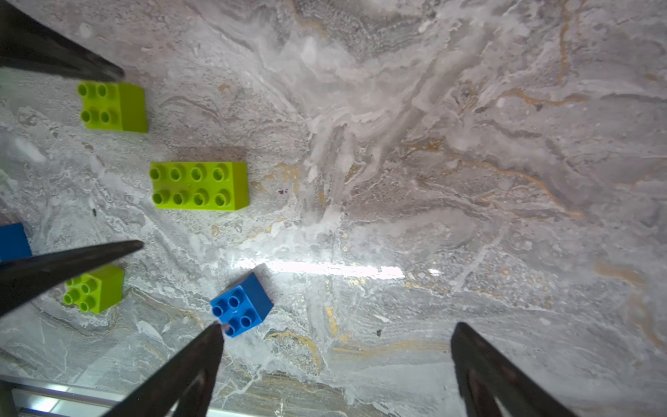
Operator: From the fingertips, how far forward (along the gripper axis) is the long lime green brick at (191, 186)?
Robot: Around 0.089 metres forward.
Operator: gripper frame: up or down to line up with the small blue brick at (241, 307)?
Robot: It's down in the gripper's frame.
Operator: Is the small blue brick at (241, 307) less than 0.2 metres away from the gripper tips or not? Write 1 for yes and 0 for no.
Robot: 1
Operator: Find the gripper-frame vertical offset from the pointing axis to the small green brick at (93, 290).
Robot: Move 0.058 metres down.
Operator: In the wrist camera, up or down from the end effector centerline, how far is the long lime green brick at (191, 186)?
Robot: About 0.025 metres up.
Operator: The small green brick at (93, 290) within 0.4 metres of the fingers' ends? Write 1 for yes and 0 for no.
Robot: 1
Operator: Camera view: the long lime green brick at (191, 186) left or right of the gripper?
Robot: Left for the long lime green brick at (191, 186).
